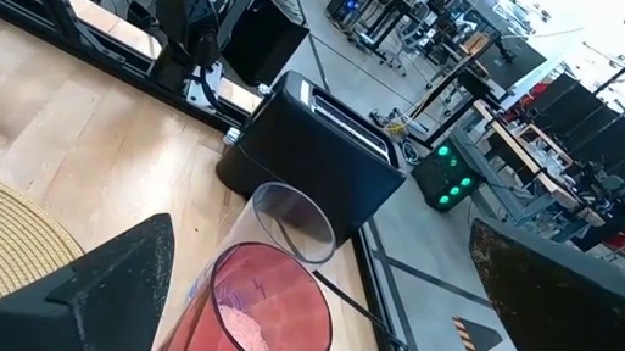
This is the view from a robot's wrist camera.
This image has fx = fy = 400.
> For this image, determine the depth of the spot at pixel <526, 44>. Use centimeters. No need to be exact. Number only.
380
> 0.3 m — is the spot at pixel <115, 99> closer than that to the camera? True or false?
False.
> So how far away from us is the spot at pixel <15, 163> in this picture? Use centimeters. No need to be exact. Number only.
37
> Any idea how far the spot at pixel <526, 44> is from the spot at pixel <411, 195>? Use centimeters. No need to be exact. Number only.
185
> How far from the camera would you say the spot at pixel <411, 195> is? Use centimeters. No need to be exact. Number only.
346
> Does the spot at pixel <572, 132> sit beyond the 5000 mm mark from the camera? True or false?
False.
